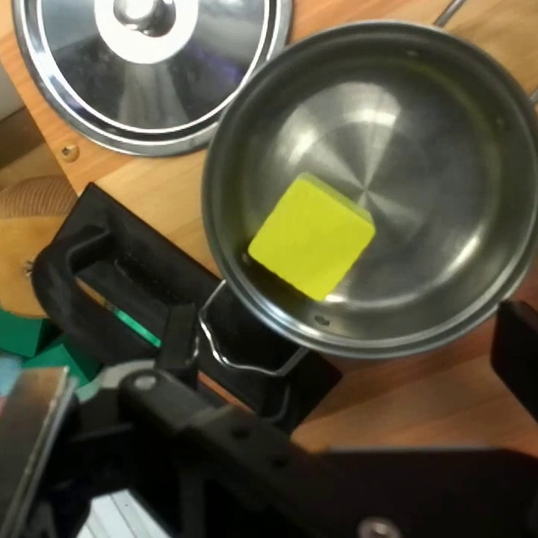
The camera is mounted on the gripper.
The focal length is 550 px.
- Quick one: is the squarish block under 2 centimeters wide?
- No
- What would you say the width of the round steel pot is, in cm?
- 11.4 centimeters
- How far back from the lens is the round steel pot, in cm?
- 20.1 centimeters
- What depth does the camera see the squarish block at, in cm?
- 19.0 centimeters
